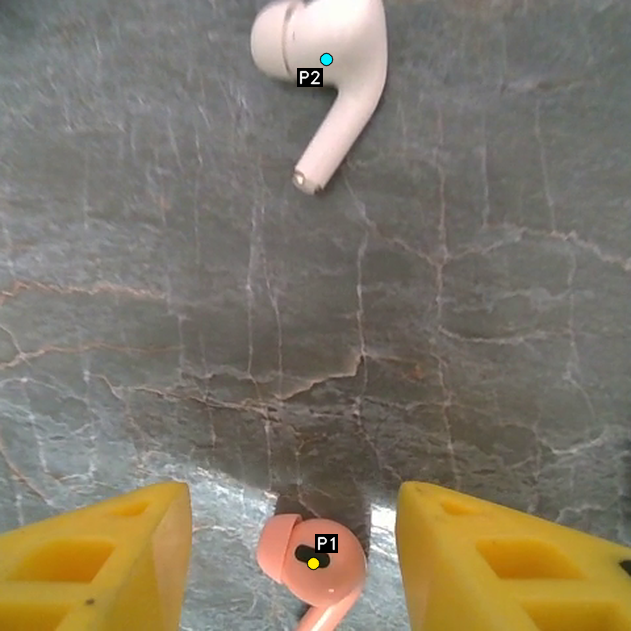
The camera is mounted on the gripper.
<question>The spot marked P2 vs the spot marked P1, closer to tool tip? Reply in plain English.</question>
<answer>Weighing the spot marked P2 against the spot marked P1, the one closer to the hand is the spot marked P1.</answer>
